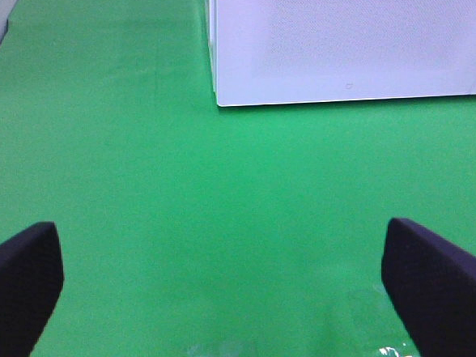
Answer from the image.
| the white microwave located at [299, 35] distance (gripper tips) | 39.8 cm |
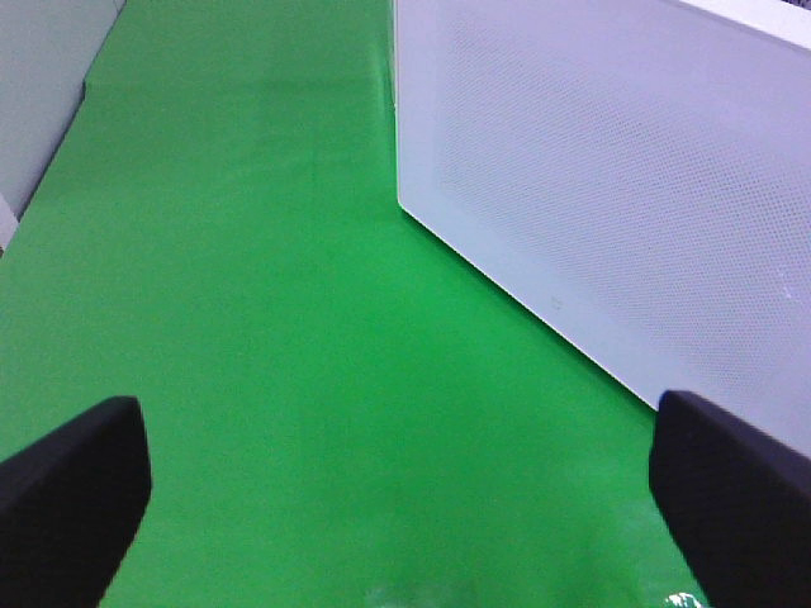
| the green cloth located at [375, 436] distance (gripper tips) | 30.6 cm |
